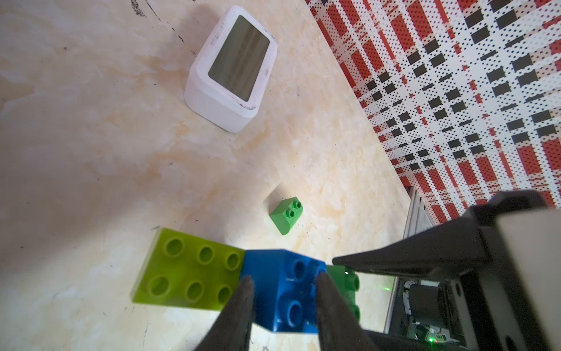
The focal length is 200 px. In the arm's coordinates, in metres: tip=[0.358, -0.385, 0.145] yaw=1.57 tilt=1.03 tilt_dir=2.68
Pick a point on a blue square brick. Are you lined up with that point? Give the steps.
Blue square brick: at (282, 292)
Going straight down, the gripper lands at: (283, 285)
Error right in the picture ≈ -0.003 m
Error up in the picture ≈ -0.002 m
Picture right, in the arm's axes = (cos(yaw), sin(yaw)) = (cos(1.57), sin(1.57)) = (0.001, 1.000)
Picture up, in the arm's axes = (-sin(yaw), cos(yaw)) = (-1.000, 0.001)
Move = error right × picture right + error up × picture up = -0.003 × (0.001, 1.000) + (-0.002) × (-1.000, 0.001) = (0.002, -0.003) m
New position = tip + move = (0.358, -0.385) + (0.002, -0.003) = (0.360, -0.388) m
Distance to move = √(0.002² + (-0.003)²) = 0.004 m
Lined up (within 0.02 m)? 0.004 < 0.02, so yes
